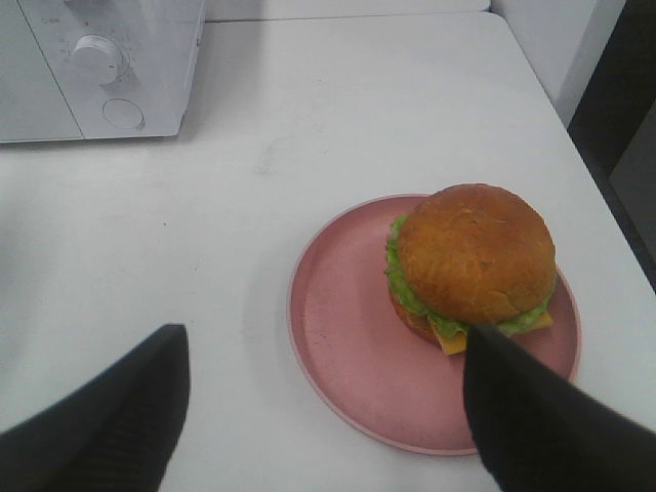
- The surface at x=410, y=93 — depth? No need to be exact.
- Roughly 0.57 meters
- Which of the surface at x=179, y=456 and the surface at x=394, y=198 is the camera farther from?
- The surface at x=394, y=198
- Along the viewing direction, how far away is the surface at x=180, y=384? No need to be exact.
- Roughly 0.11 meters
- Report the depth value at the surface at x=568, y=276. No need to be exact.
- Roughly 0.41 meters
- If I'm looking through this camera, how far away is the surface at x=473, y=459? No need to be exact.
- Roughly 0.32 meters
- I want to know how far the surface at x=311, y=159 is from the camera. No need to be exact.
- Roughly 0.51 meters
